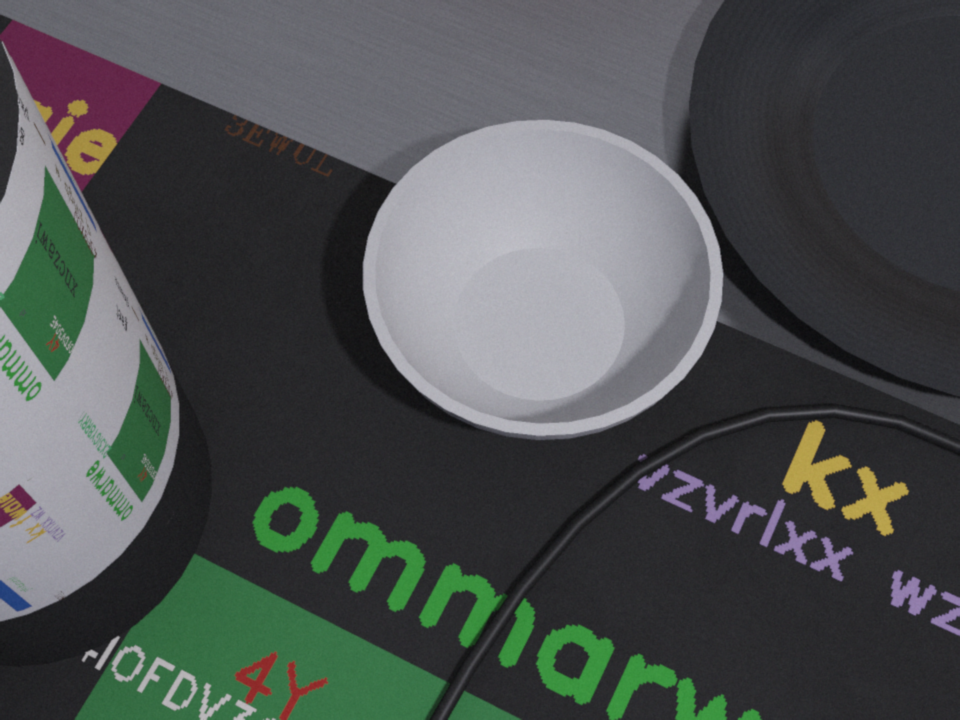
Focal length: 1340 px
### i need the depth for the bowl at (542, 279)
Roughly 36.5 centimetres.

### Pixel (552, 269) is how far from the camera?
Roughly 36.7 centimetres.

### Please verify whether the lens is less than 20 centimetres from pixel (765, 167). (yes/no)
No.

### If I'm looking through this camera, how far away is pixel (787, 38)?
Roughly 39.1 centimetres.

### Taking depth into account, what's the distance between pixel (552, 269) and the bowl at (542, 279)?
Roughly 0.4 centimetres.

